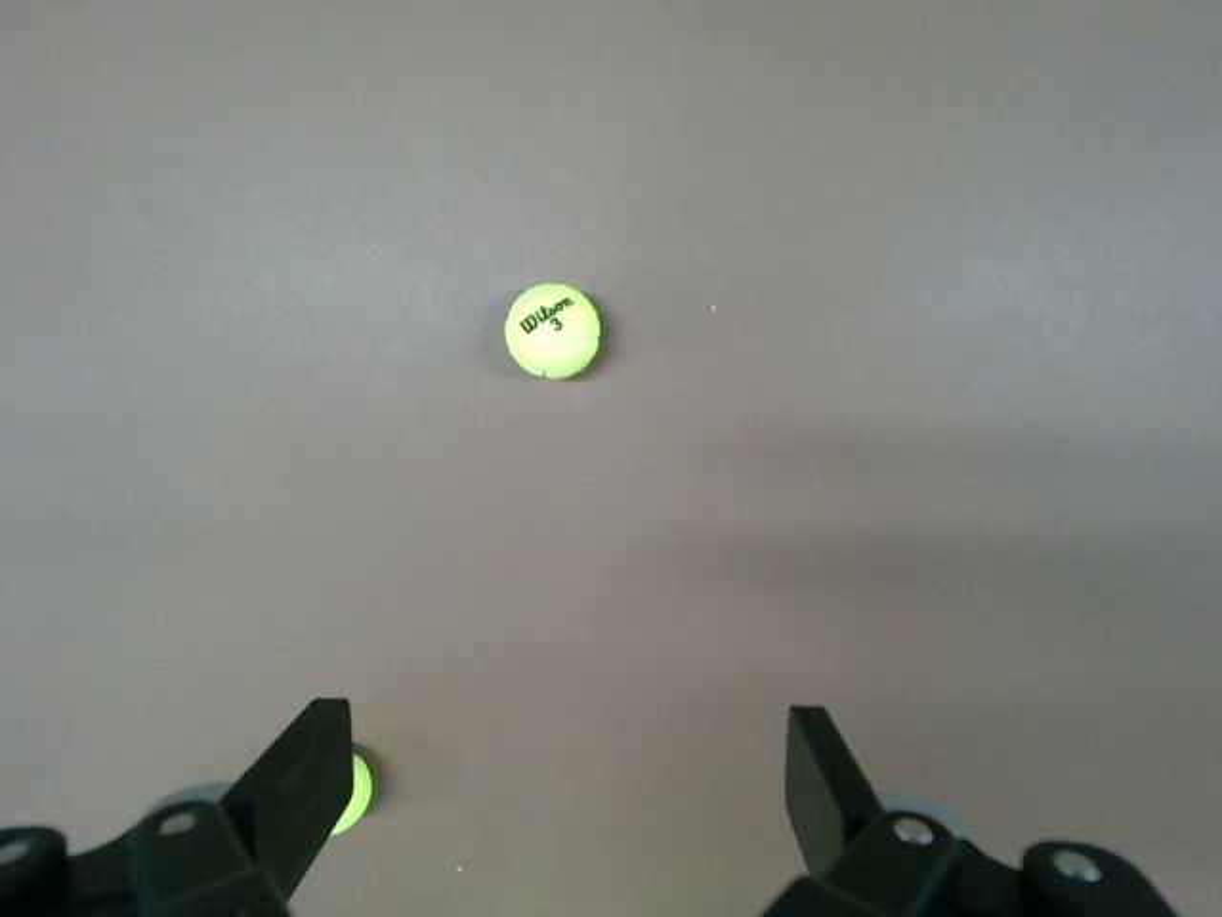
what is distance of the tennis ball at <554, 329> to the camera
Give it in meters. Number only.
0.518

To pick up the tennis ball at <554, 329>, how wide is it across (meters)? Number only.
0.067

